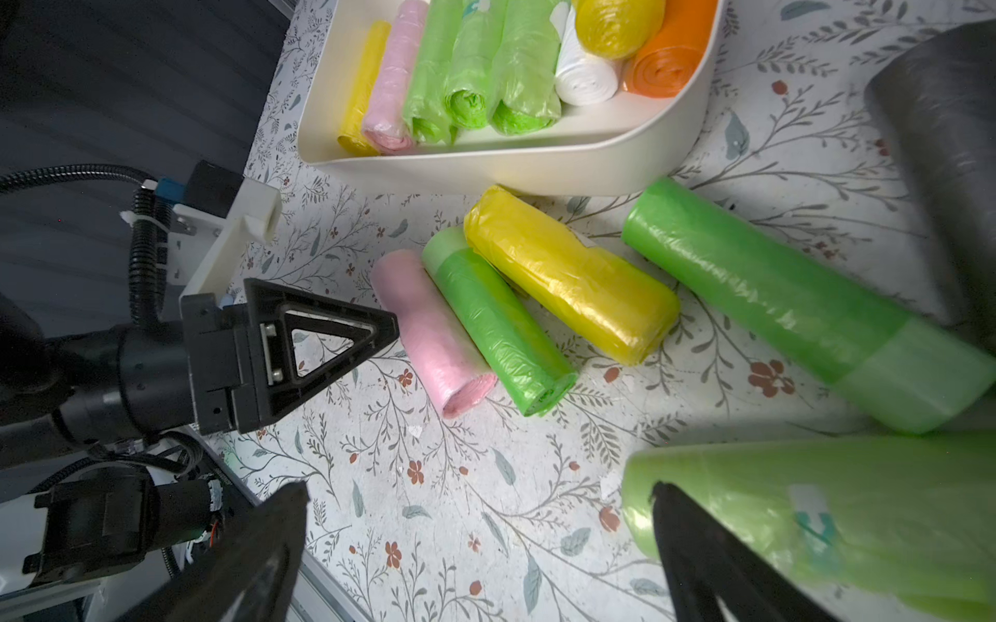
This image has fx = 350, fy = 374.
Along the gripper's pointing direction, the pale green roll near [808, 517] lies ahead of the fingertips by 25 mm.
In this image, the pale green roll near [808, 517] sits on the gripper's right.
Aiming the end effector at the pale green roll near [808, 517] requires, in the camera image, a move down.
